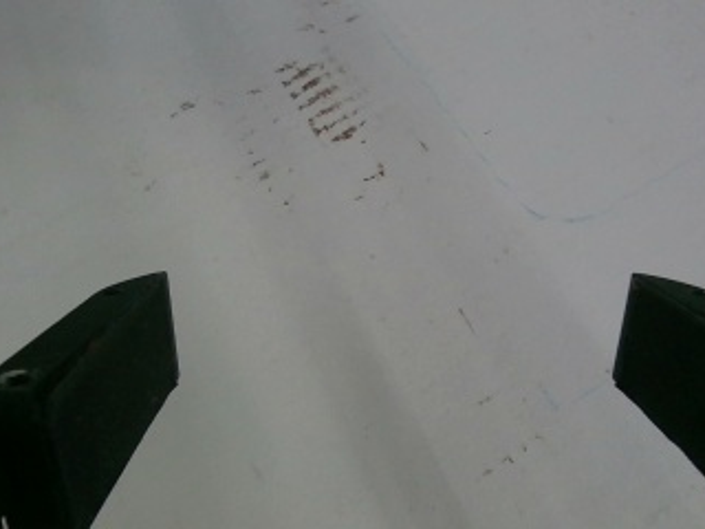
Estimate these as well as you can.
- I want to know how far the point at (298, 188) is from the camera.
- About 27.4 cm.
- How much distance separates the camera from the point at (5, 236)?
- About 26.9 cm.
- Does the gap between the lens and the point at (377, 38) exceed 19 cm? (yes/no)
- Yes.
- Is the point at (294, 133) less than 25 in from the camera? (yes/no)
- Yes.
